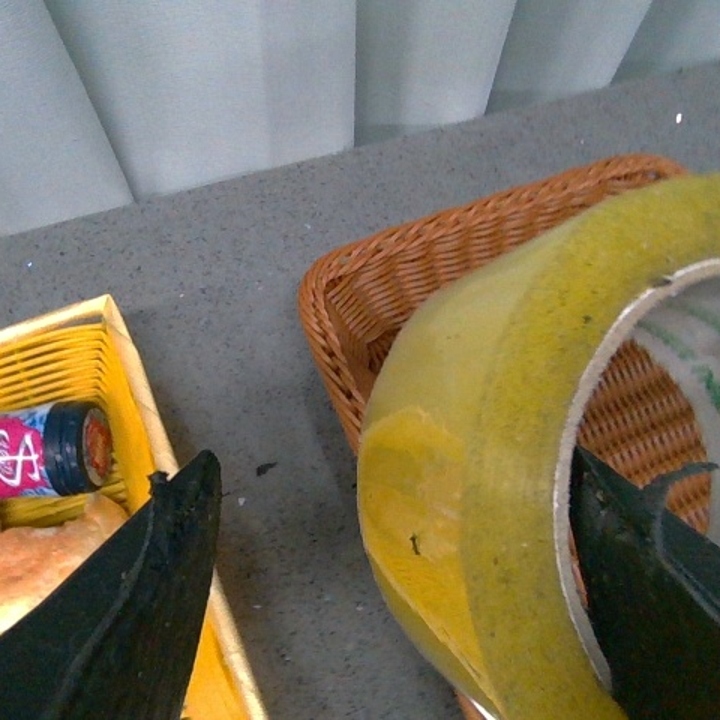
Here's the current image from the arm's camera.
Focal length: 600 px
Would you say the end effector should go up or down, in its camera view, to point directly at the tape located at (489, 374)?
up
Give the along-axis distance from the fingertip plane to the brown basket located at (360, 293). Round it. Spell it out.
twenty-three centimetres
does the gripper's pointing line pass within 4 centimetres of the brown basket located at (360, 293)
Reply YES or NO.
NO
